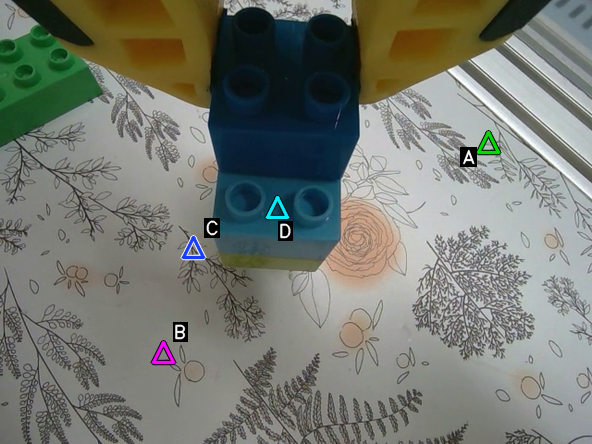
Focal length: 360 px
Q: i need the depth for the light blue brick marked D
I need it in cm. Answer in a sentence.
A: As far as I can tell, the light blue brick marked D is 8.8 cm from the camera.
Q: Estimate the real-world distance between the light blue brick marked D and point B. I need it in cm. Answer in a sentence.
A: The direct distance between the light blue brick marked D and point B works out to 9.4 cm.
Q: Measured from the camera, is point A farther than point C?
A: Yep
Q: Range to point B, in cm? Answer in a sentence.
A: In camera coordinates, point B has a depth of 14.6 cm.
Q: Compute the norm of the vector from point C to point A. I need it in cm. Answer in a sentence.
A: The Euclidean distance from point C to point A measures 16.5 cm.
